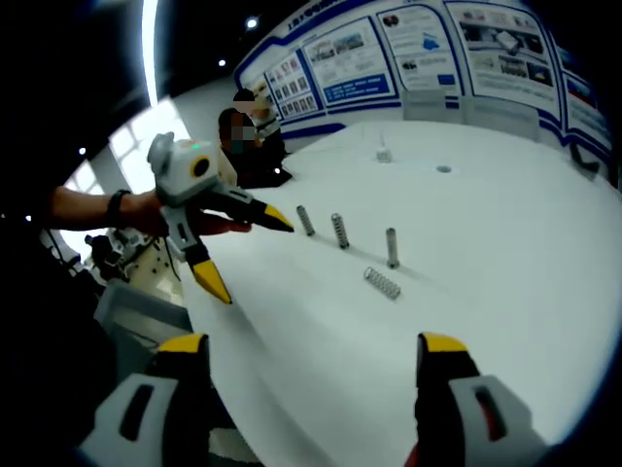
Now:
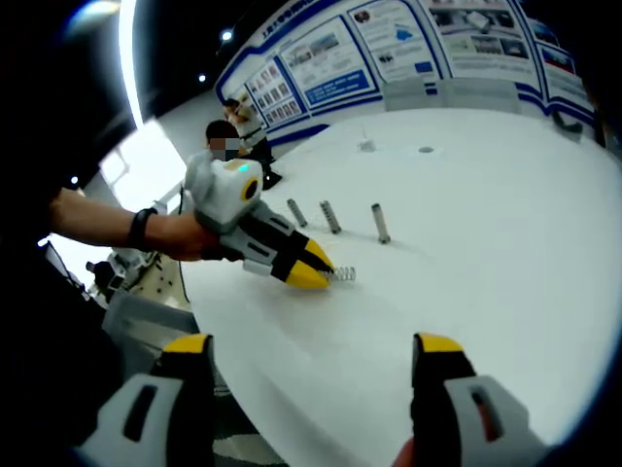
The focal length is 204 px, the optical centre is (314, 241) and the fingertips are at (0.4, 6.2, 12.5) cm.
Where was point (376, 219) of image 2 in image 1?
[389, 243]
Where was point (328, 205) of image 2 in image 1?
[340, 220]
